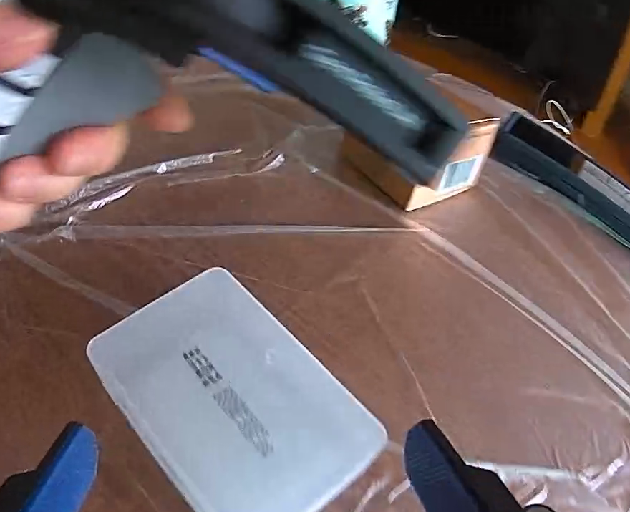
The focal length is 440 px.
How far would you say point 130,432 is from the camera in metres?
0.126

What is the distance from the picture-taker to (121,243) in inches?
7.08

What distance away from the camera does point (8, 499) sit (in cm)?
6.2

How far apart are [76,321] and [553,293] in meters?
0.219

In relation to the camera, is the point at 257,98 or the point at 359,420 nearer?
the point at 359,420

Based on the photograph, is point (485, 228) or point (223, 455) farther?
point (485, 228)

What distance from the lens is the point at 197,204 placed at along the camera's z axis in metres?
0.203

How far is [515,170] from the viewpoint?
0.269 meters

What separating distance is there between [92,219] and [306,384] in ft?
0.434

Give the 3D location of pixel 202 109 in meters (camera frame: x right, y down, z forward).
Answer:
(-0.069, -0.095, 0.264)

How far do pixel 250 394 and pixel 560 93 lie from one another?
1.336 meters

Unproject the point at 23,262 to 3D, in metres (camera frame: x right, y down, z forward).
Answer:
(-0.127, -0.001, 0.165)

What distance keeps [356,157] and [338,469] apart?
17.3 centimetres

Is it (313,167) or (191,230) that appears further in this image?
(313,167)

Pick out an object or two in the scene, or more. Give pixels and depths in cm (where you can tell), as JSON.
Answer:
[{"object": "translucent plastic lid", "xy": [235, 406], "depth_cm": 11.4}, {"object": "box", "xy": [452, 172]}]

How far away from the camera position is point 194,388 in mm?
116

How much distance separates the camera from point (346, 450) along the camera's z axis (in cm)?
11.0

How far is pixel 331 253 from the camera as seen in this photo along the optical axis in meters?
0.193
